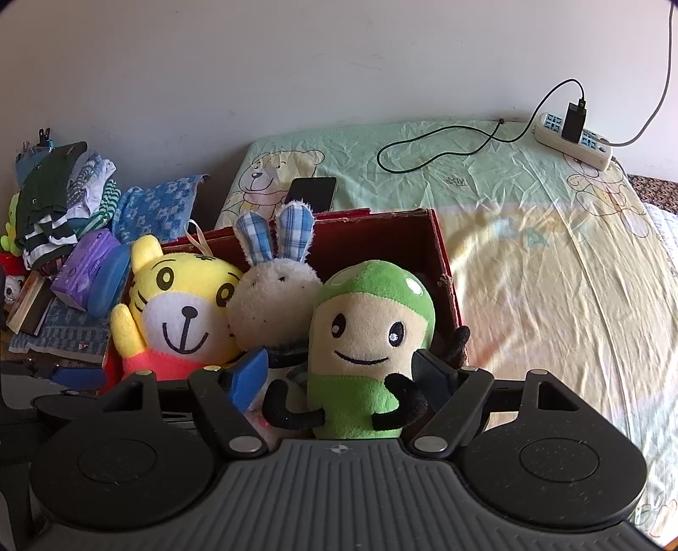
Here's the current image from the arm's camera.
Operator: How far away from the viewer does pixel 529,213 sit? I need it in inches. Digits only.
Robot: 15.5
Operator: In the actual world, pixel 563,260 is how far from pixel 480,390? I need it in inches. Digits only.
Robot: 14.9
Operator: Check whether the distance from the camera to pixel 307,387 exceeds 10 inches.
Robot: No
